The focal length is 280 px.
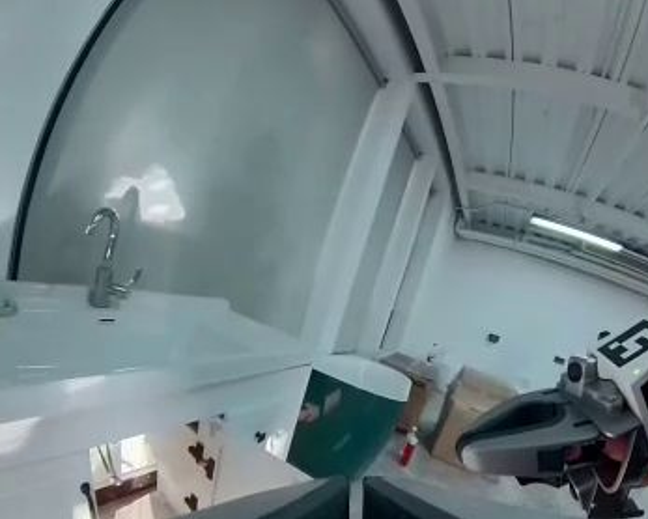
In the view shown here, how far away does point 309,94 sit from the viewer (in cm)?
142.9

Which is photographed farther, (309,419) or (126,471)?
(309,419)

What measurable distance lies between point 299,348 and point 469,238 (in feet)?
13.166

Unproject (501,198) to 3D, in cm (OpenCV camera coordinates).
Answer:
(216.3, -85.8, 322.9)

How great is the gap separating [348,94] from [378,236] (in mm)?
1156

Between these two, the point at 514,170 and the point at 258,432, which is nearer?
the point at 258,432

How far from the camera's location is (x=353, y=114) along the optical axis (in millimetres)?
1804

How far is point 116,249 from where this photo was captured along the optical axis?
0.834m

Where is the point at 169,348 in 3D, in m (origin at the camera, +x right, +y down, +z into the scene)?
(-0.346, 0.179, 0.564)

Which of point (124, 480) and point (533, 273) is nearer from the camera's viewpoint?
point (124, 480)

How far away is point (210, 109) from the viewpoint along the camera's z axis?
102.4 centimetres

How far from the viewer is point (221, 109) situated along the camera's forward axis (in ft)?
3.488

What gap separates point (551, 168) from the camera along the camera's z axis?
92.75 inches

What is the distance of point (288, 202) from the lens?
4.884 feet

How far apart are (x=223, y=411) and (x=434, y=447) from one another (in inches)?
69.81

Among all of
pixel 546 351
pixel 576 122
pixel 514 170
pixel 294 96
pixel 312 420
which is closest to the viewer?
pixel 312 420

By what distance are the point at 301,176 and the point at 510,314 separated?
3656 mm

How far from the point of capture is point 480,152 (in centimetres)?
272.3

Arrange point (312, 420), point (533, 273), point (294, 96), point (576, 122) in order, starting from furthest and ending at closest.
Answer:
point (533, 273) > point (576, 122) > point (294, 96) > point (312, 420)

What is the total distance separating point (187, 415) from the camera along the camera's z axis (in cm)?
47.0

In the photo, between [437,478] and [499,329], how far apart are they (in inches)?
115.46

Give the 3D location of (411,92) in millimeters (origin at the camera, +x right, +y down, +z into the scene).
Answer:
(595, -1232, 1953)

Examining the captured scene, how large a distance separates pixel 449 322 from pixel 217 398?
4.020 metres
